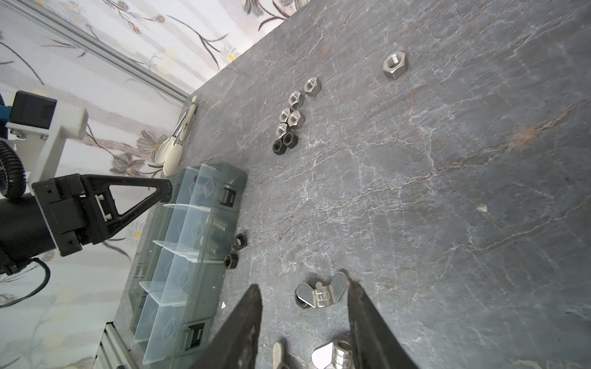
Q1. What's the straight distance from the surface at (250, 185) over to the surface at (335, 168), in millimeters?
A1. distance from the surface at (250, 185) to the surface at (335, 168) is roughly 167mm

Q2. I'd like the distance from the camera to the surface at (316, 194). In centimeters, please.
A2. The camera is separated from the surface at (316, 194) by 27cm.

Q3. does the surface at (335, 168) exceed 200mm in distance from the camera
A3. Yep

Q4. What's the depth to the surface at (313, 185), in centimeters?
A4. The z-distance from the camera to the surface at (313, 185) is 27cm.

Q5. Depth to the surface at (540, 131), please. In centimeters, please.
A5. From the lens, the surface at (540, 131) is about 15cm away.

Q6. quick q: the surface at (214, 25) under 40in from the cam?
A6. Yep

